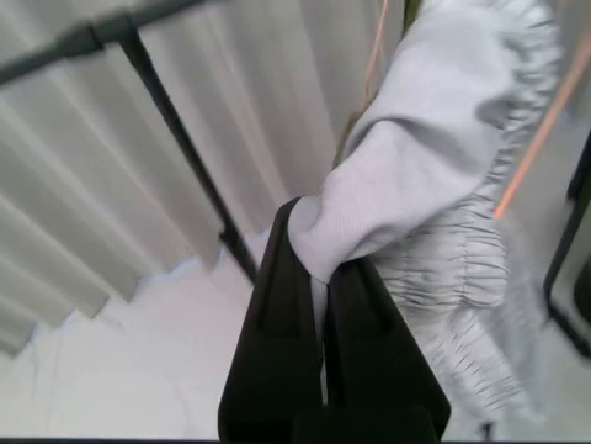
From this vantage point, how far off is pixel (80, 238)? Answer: 1.4 meters.
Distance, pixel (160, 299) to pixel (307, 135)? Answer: 0.9 meters.
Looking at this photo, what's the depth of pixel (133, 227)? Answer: 1.4 meters.
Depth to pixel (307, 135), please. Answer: 1.4 meters.
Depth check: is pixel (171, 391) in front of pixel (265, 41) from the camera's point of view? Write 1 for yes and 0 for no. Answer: 0
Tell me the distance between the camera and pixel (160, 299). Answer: 1.6 meters.
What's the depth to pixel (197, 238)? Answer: 1.5 meters.
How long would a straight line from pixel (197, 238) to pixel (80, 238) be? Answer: 0.4 meters.
